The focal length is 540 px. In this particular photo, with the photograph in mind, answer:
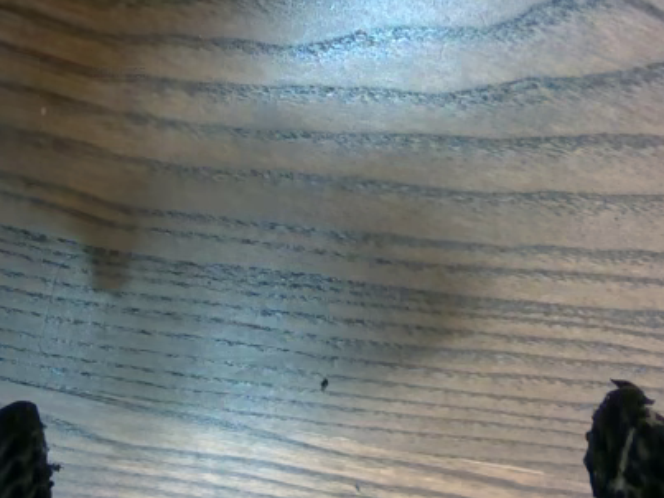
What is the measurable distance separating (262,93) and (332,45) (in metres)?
0.016

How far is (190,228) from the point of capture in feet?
0.363

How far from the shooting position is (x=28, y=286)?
0.359 ft

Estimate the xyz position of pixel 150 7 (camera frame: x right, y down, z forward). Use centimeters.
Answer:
(-3.2, -4.2, 9.1)

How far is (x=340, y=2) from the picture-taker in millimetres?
96

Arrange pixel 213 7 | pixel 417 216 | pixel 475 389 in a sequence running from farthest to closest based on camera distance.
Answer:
pixel 475 389
pixel 417 216
pixel 213 7

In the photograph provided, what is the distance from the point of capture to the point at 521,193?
4.77 inches

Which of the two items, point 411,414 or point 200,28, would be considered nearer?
point 200,28

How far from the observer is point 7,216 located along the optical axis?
0.102m

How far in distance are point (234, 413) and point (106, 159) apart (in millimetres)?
71

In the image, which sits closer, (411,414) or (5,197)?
(5,197)

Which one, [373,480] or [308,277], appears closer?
[308,277]

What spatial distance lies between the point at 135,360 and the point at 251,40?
0.249ft

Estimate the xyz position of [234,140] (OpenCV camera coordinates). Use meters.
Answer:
(-0.019, -0.021, 0.104)

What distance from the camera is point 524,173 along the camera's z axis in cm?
11.9

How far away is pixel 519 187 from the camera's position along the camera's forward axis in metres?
0.120

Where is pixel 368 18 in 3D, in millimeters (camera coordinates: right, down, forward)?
(7, -42, 98)

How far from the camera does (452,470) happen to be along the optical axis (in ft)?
0.524

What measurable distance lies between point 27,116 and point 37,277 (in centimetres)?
3.4

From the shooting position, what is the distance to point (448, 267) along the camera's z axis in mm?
127

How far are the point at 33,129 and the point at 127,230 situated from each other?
0.026 meters

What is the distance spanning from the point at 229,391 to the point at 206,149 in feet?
0.202

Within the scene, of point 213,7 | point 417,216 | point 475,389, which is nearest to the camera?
point 213,7
